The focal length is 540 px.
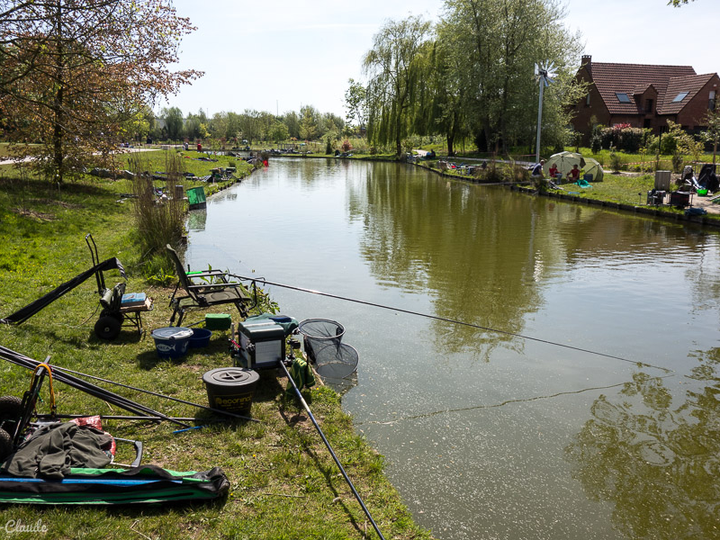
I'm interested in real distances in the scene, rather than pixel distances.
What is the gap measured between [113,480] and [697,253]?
15716 mm

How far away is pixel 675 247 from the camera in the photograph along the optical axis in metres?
15.9

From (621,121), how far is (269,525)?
167ft

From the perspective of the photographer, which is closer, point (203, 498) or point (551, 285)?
point (203, 498)

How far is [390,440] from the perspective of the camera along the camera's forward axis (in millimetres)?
5694

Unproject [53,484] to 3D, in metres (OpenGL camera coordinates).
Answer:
(-2.22, -1.55, -3.91)

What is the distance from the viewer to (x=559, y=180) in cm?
2964

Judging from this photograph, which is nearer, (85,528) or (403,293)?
(85,528)

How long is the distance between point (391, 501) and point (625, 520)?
6.67 ft

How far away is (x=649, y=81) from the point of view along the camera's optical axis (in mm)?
49644

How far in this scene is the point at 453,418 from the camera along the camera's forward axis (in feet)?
20.3

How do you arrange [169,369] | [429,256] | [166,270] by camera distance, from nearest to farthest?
[169,369] < [166,270] < [429,256]

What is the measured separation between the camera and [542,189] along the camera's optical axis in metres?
28.0

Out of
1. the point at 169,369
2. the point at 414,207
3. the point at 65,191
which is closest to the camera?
the point at 169,369

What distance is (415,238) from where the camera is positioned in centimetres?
1685

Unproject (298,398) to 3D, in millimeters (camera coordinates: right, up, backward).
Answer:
(-675, -1401, -5942)

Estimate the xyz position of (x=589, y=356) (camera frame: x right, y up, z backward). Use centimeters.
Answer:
(336, -127, -804)

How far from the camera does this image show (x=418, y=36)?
181 feet

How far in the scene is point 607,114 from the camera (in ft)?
153

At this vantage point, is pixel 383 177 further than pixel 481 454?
Yes

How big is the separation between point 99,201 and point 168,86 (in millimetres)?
4995

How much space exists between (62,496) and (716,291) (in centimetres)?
1222

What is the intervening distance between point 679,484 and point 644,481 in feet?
0.96
